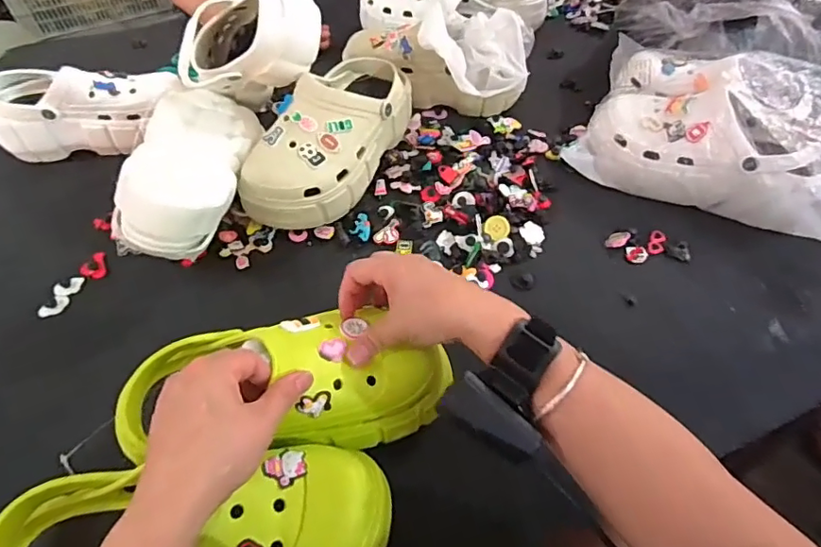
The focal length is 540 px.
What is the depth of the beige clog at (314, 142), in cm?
64.5
